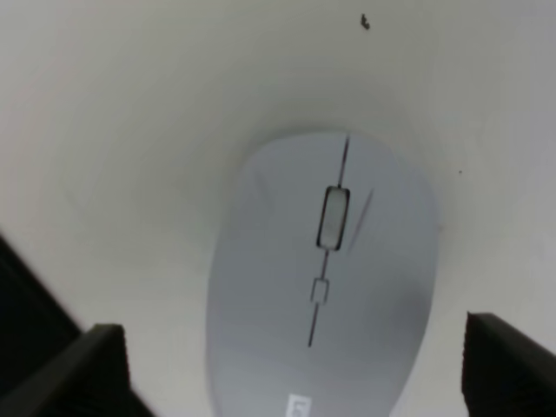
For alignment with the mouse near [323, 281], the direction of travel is right.
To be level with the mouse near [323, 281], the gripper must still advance 3.8 cm.
